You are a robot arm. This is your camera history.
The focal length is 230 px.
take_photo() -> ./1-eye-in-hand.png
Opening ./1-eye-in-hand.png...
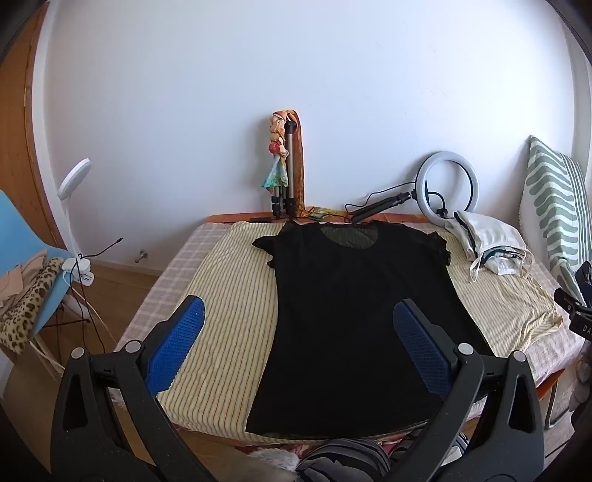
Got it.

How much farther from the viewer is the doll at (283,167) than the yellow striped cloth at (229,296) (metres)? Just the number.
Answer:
0.146
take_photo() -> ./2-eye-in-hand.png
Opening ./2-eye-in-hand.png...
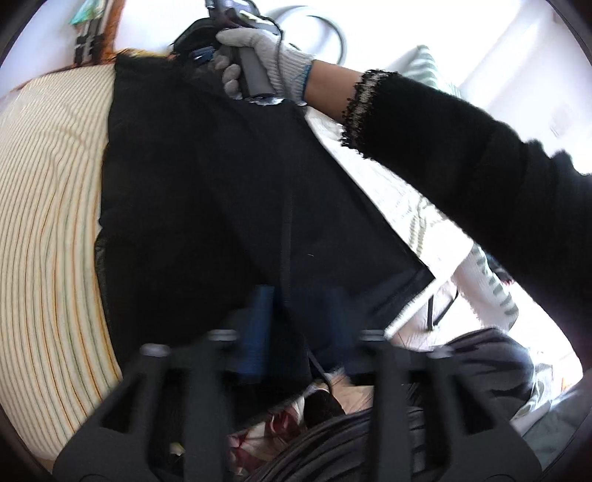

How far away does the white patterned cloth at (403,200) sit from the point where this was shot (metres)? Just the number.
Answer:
0.374
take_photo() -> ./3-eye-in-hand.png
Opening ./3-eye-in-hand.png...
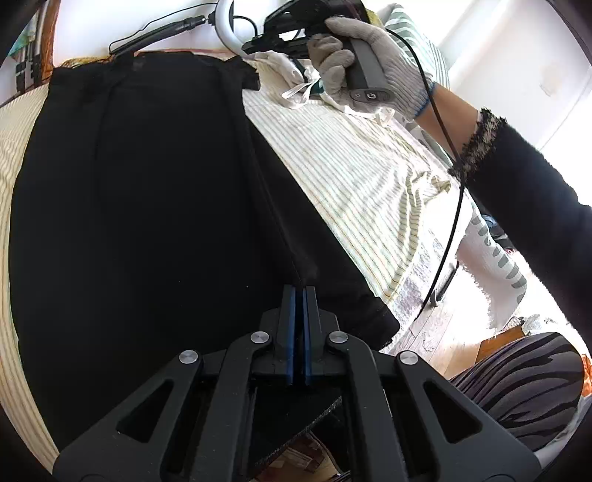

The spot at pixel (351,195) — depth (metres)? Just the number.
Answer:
0.238
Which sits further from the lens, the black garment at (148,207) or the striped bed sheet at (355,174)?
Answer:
striped bed sheet
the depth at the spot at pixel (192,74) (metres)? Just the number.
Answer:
0.233
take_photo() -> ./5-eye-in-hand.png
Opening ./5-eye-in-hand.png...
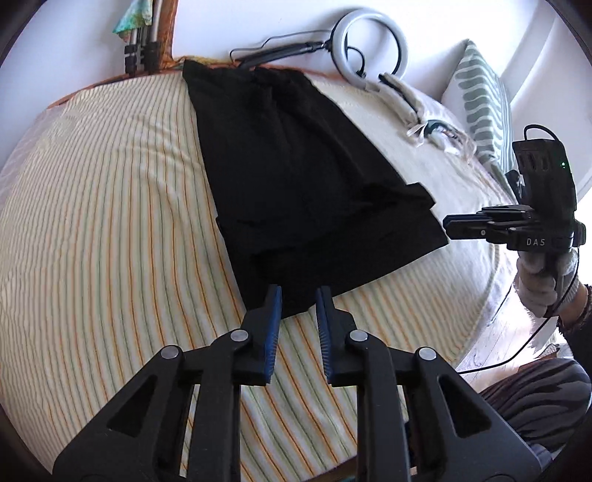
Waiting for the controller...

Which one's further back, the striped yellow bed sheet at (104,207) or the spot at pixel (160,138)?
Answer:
spot at pixel (160,138)
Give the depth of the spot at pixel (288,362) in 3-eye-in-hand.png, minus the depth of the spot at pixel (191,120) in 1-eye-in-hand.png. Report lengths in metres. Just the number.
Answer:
-0.518
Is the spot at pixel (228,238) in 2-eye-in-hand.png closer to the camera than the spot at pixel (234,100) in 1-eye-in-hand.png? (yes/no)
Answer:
Yes.
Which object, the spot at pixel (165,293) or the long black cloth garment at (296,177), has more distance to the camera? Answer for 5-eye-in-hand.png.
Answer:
long black cloth garment at (296,177)
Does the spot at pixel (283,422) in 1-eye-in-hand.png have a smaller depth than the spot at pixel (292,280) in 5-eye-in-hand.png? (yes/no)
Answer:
No.
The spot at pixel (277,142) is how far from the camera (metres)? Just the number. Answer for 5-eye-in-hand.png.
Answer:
0.223
